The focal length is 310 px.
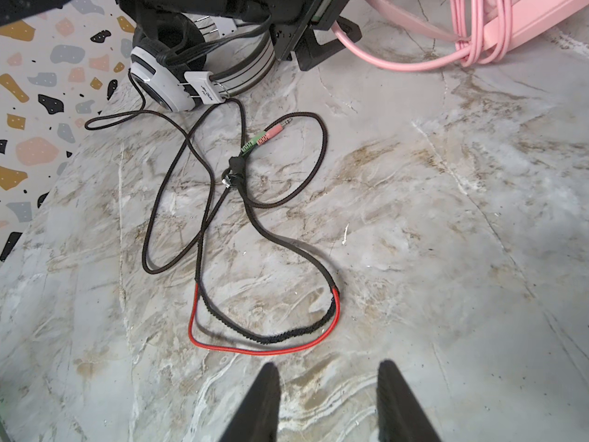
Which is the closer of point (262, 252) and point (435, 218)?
point (435, 218)

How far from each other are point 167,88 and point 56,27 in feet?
1.383

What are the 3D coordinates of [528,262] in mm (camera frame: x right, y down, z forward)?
(157, 26, 194)

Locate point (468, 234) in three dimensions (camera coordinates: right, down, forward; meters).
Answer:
(0.130, 0.009, 0.220)

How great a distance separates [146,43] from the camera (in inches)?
16.53

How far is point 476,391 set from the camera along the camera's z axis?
187 millimetres

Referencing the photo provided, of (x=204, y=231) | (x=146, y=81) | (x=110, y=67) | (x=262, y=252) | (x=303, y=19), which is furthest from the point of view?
(x=110, y=67)

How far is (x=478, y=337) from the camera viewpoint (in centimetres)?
19.6

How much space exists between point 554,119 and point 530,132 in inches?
0.74

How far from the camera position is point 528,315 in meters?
0.185

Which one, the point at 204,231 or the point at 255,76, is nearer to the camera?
the point at 204,231

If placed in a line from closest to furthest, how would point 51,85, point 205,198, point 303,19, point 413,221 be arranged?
point 303,19 → point 413,221 → point 205,198 → point 51,85

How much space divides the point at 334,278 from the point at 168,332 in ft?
0.616

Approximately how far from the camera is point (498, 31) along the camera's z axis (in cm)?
22.1

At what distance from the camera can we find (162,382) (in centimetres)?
32.2

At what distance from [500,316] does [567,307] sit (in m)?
0.038

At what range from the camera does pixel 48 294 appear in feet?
1.604

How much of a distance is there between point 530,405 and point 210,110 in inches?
18.13

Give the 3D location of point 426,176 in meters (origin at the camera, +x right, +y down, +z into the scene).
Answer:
(0.114, -0.036, 0.254)

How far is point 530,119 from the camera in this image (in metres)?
0.224

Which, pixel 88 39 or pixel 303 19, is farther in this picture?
pixel 88 39

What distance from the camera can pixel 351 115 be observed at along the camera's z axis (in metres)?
0.322

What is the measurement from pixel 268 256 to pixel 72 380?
0.271 metres
